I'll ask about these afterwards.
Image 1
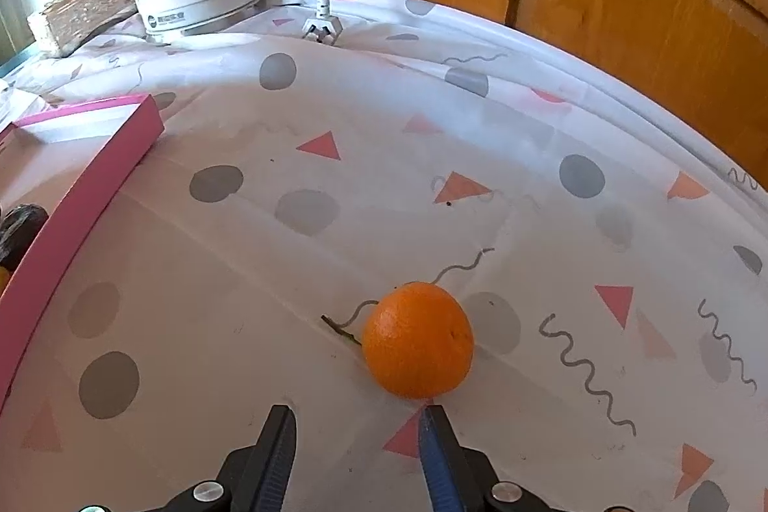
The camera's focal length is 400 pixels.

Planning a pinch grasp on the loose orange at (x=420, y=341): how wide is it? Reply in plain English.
The width across the loose orange at (x=420, y=341) works out to 1.6 inches.
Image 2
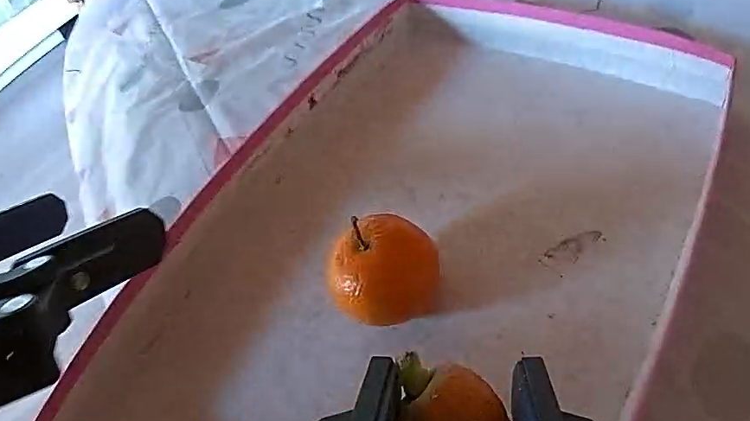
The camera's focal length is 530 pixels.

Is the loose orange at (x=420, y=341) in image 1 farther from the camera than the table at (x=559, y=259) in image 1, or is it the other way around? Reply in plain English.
Between the loose orange at (x=420, y=341) in image 1 and the table at (x=559, y=259) in image 1, the greater distance from the camera belongs to the table.
